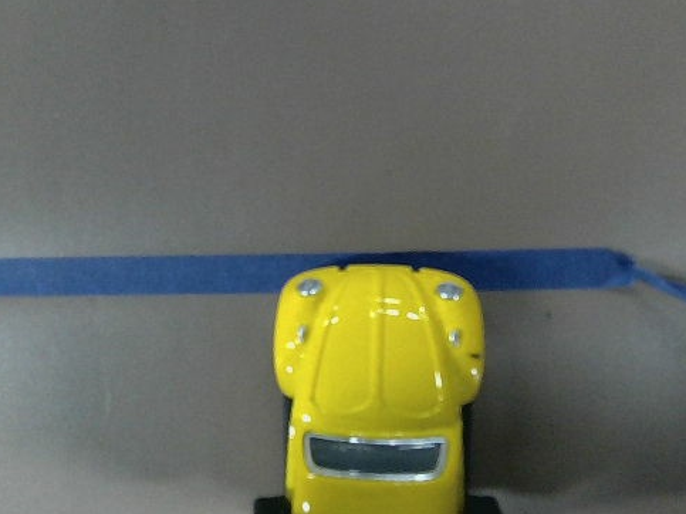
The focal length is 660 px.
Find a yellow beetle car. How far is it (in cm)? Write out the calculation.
Location: (378, 344)
Edges: (287, 448), (462, 448)
Size in pixels = 462 - 287 = 175 px
True size ≈ 3.7 cm
Depth = focal length * true size / size in pixels = 660 * 3.7 / 175 = 14.0 cm
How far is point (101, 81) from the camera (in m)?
0.17
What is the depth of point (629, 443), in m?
0.17
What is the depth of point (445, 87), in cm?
16.5
